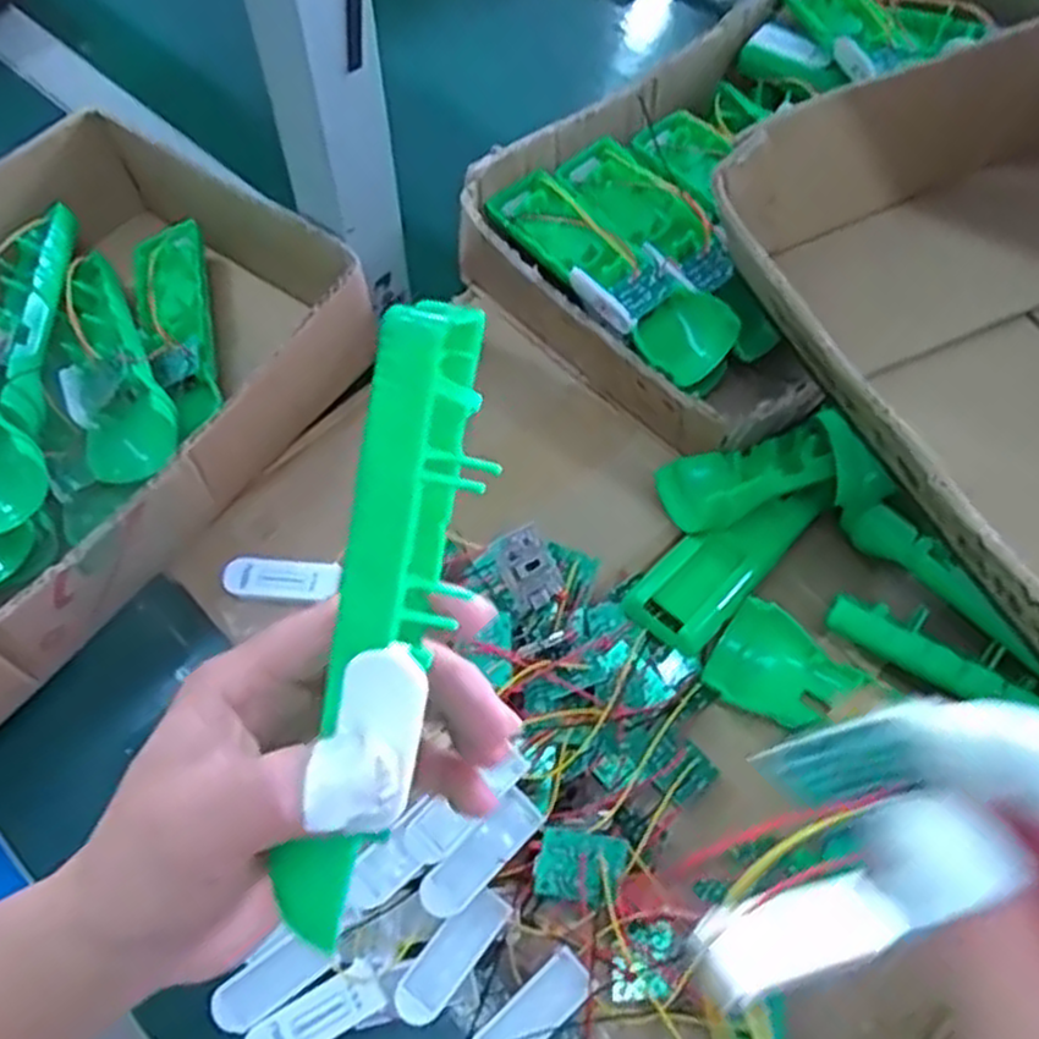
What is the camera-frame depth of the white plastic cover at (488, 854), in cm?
37.3
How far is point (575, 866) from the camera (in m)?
0.37
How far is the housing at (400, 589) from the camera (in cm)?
22.7
